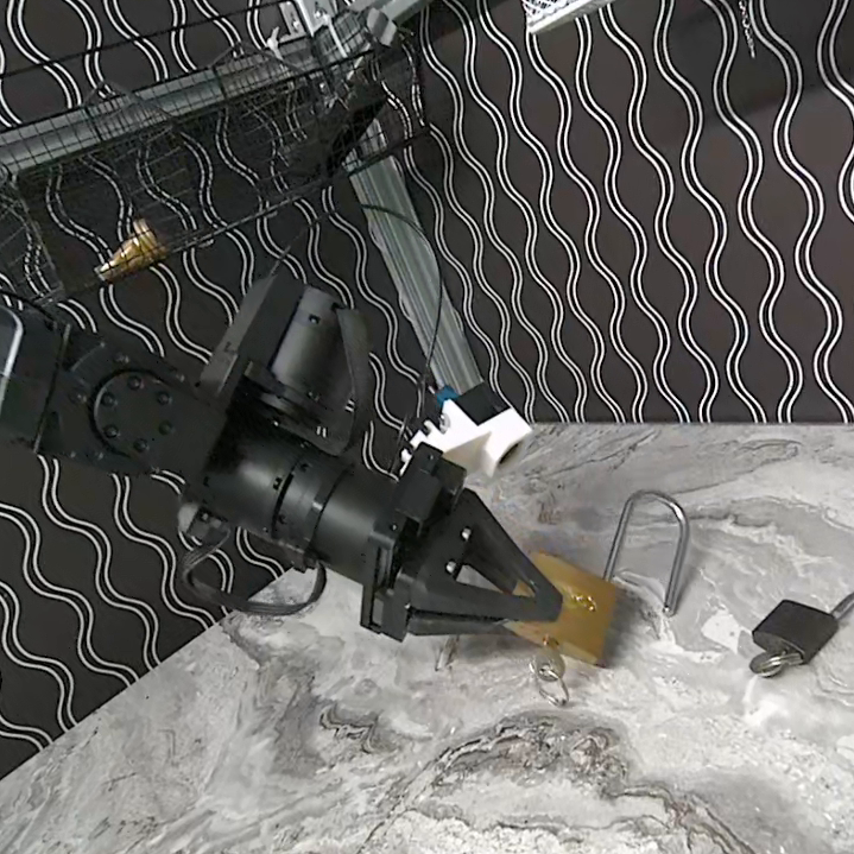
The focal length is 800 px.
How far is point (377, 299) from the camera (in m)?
0.89
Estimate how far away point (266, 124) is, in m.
0.78
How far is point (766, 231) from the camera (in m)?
0.61
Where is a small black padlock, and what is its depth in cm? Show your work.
Pixel: (795, 632)
Edge pixels: (755, 671), (818, 608)
Apparent size = sqrt((818 - 755)^2 + (671 - 608)^2) = 89 px
Actual size ≈ 4.6 cm
Distance = focal length * actual size / apparent size = 800 * 4.6 / 89 = 41.3 cm
